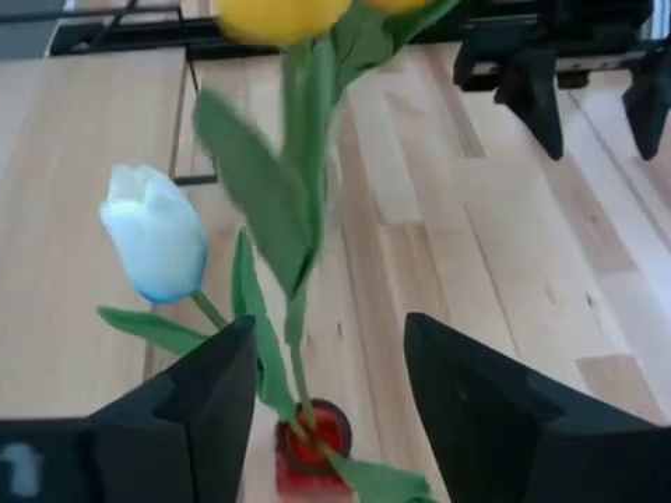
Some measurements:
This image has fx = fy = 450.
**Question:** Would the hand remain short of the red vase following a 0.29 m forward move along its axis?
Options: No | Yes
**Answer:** No

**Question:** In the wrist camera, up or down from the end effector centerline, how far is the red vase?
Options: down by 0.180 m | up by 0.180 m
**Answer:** down by 0.180 m

